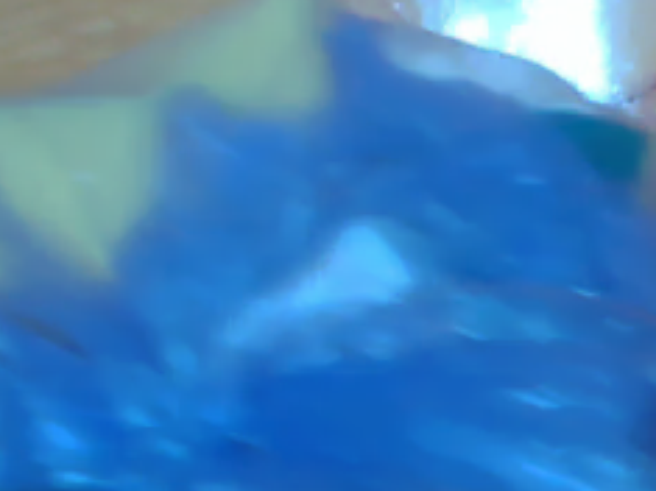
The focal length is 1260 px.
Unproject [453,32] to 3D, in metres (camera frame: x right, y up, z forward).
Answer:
(0.038, 0.064, 0.380)

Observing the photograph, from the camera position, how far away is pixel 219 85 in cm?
38.9

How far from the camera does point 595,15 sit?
0.371 metres

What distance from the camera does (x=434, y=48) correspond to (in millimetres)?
378

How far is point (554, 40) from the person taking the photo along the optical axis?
0.374 m

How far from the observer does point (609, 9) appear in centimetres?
37.0

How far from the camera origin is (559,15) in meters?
0.373

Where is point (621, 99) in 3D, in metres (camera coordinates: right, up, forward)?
(0.087, 0.044, 0.370)

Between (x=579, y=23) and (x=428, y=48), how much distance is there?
0.150 feet

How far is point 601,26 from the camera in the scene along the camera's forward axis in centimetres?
37.1

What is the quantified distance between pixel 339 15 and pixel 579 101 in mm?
77

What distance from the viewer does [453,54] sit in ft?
1.237

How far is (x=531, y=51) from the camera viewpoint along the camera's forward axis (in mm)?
375

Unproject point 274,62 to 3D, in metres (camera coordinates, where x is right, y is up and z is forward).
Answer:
(-0.015, 0.055, 0.386)
